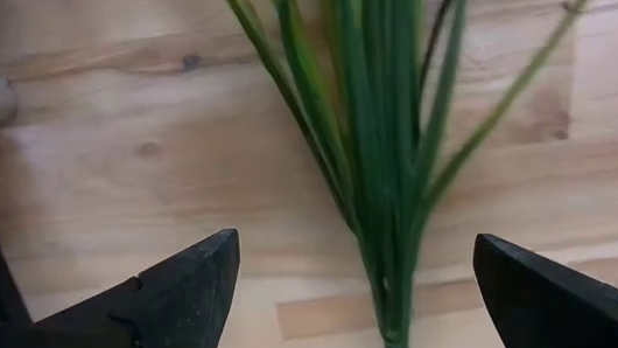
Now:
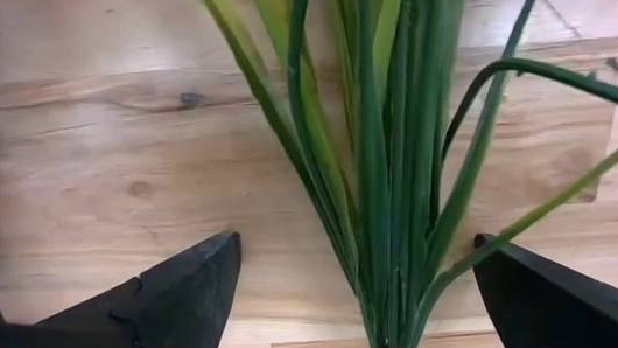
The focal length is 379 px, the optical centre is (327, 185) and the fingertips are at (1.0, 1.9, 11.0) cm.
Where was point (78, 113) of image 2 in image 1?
[90, 81]
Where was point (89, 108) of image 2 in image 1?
[99, 74]
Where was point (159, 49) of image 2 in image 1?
[164, 16]
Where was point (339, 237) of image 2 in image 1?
[336, 181]
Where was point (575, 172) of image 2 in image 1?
[545, 111]
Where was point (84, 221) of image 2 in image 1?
[97, 185]
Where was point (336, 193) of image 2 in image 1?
[331, 135]
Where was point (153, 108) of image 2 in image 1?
[158, 71]
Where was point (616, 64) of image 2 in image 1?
[569, 6]
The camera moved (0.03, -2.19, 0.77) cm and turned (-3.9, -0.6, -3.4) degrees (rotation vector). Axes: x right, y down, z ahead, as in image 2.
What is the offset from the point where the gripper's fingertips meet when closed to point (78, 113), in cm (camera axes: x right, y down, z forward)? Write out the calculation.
Same point in image 1: (90, 81)
Lens distortion: small
Without the rotation = (90, 81) rotated by (3.9, 0.6, 3.4) degrees = (98, 39)
Shift in y = 39 - 113 = -74 px
Pixels from centre = 39 - 185 = -146 px
Depth = (focal length * move down - pixels from centre * move ahead) / shift = (379 * (-2.19) - (-146) * 0.77) / (-74) = (-830.01 - (-112.42)) / (-74) = -717.59 / (-74) = 9.7 cm
Right of the camera = (x - centre x) * depth / focal length = (78 - 327) * 9.7 / 379 = -6.4 cm
Down from the camera = (y - centre y) * depth / focal length = (113 - 185) * 9.7 / 379 = -1.8 cm
From the fingertips = (right, down, depth) - fingertips = (-6.4, -1.8, 9.7) - (1.0, 1.9, 11.0) = (-7.4, -3.7, -1.3) cm
Between the fingers? no
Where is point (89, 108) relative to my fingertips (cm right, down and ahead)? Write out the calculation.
Same point in image 1: (99, 74)
Lens distortion: small
Without the rotation = (99, 74) rotated by (3.9, 0.6, 3.4) degrees = (107, 33)
Shift in y = 33 - 108 = -75 px
Pixels from centre = 33 - 185 = -152 px
Depth = (focal length * move down - pixels from centre * move ahead) / shift = (379 * (-2.19) - (-152) * 0.77) / (-75) = (-830.01 - (-117.04)) / (-75) = -712.97 / (-75) = 9.5 cm
Right of the camera = (x - centre x) * depth / focal length = (89 - 327) * 9.5 / 379 = -6.0 cm
Down from the camera = (y - centre y) * depth / focal length = (108 - 185) * 9.5 / 379 = -1.9 cm
From the fingertips = (right, down, depth) - fingertips = (-6.0, -1.9, 9.5) - (1.0, 1.9, 11.0) = (-7.0, -3.8, -1.5) cm
Between the fingers? no
